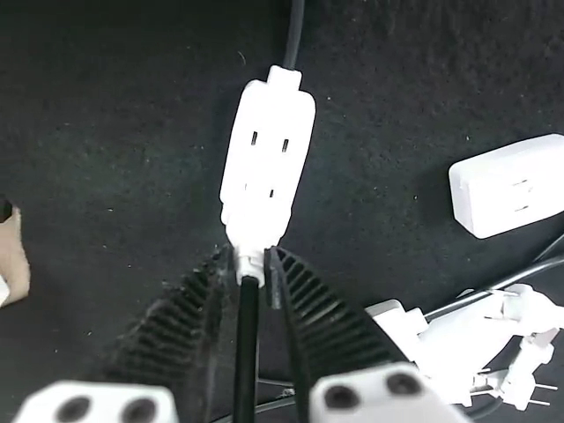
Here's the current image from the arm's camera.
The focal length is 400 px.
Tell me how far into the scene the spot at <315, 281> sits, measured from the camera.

Along the camera's viewing axis, the spot at <315, 281> is 10.8 cm out.

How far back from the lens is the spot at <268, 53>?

The camera sees the spot at <268, 53> at a depth of 15.2 cm.

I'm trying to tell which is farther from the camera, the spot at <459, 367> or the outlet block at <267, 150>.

Ranking the spot at <459, 367> and the outlet block at <267, 150> by depth, the farther comes out as the spot at <459, 367>.

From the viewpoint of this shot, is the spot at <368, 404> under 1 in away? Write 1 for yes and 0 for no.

0

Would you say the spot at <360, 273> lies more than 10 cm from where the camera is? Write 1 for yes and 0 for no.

1

